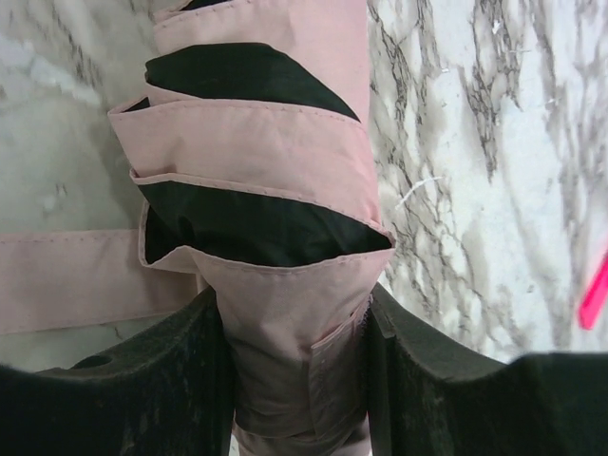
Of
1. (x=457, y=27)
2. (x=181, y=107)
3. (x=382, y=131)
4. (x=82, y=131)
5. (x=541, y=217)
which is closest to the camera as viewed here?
(x=181, y=107)

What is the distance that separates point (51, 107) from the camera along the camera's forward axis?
11.8cm

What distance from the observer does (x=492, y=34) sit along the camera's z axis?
0.791ft

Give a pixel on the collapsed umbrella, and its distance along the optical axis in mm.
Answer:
(262,153), 95 mm

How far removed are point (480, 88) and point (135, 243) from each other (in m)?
0.208

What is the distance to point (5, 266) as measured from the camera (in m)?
0.116

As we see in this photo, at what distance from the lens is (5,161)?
0.372ft

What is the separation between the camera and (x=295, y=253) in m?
0.096

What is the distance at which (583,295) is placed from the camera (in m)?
0.370

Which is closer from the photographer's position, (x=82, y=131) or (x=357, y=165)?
(x=357, y=165)

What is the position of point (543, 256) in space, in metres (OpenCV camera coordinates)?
(0.186, 0.022, 0.312)

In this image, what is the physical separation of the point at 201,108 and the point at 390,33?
133mm

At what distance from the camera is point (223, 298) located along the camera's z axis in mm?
102

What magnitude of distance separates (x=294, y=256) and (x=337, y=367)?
34mm

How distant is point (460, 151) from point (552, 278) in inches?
6.59

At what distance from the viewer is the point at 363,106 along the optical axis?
0.366 feet

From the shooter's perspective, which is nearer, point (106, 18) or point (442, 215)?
point (106, 18)

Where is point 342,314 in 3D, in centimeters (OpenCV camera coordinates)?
(1.0, 2.2, 10.2)
